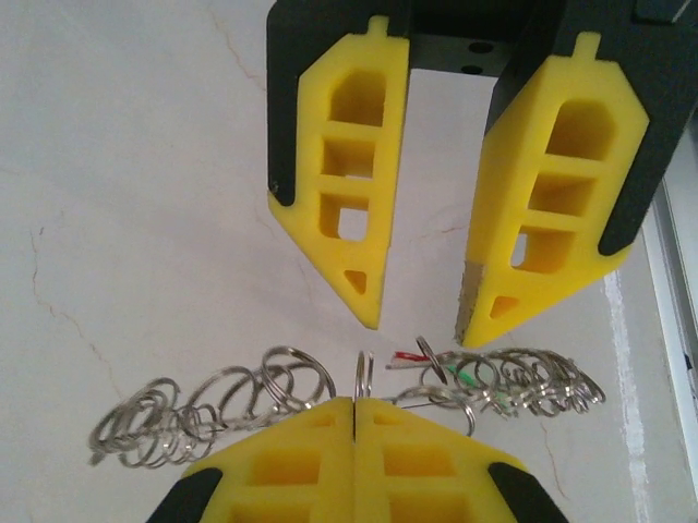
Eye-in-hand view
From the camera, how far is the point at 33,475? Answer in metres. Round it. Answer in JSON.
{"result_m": 0.31}
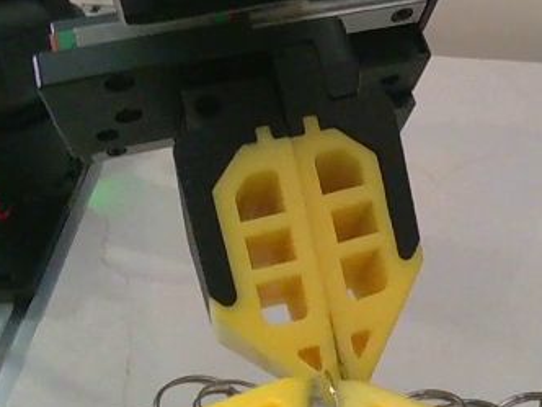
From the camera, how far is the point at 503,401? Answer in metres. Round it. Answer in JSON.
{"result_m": 0.33}
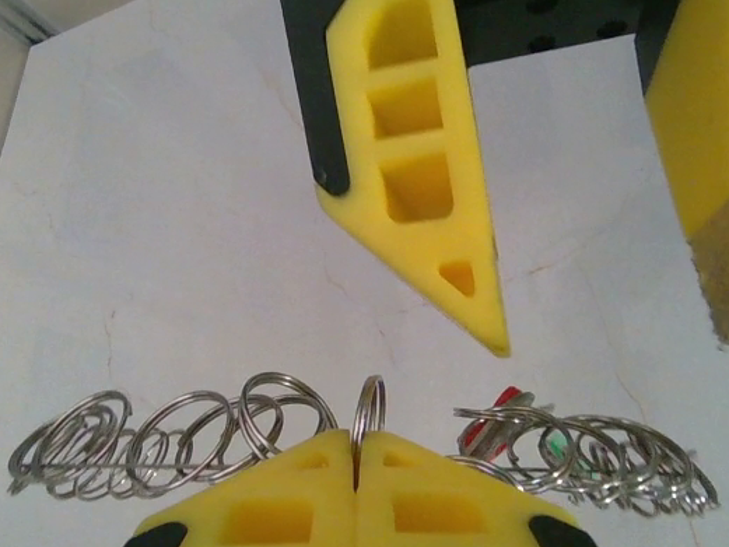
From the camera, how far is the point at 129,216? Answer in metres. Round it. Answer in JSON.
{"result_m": 0.51}
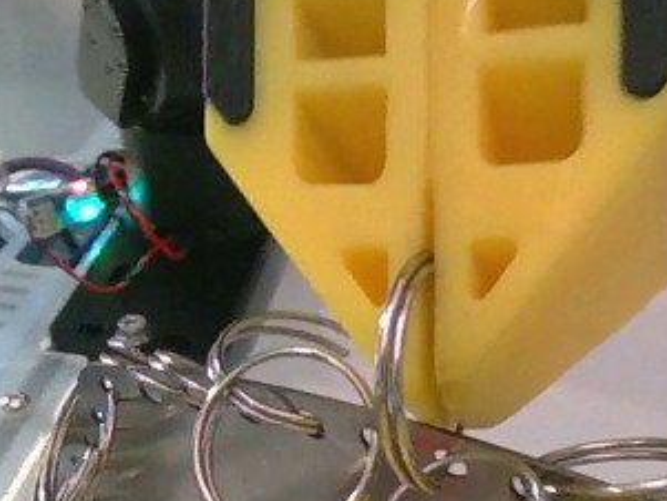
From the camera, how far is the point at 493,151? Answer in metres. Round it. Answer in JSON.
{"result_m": 0.09}
